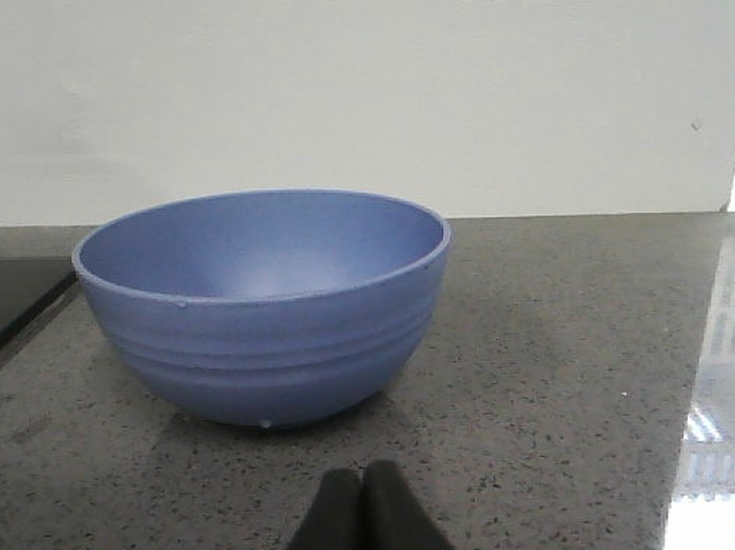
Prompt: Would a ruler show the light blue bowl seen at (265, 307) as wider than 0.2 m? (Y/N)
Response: N

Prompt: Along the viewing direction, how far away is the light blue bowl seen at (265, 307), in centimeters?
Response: 21.8 cm

